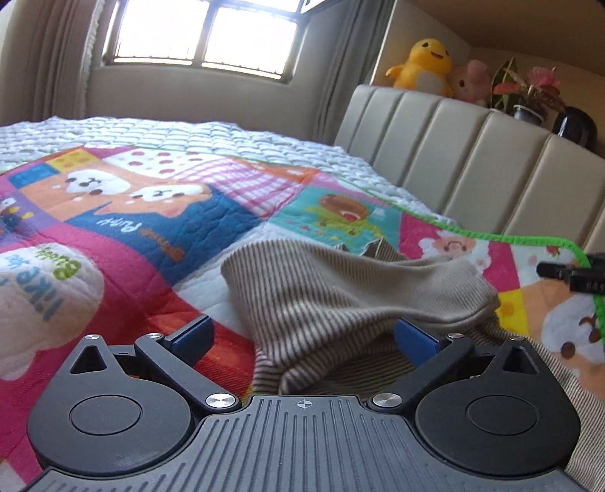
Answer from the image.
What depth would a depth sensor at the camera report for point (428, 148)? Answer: 73.7 centimetres.
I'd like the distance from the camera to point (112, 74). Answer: 130.7 centimetres.
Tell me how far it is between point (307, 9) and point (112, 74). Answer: 140.8 centimetres.
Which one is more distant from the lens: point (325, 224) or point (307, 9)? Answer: Point (307, 9).
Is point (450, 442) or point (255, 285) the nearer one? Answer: Point (450, 442).
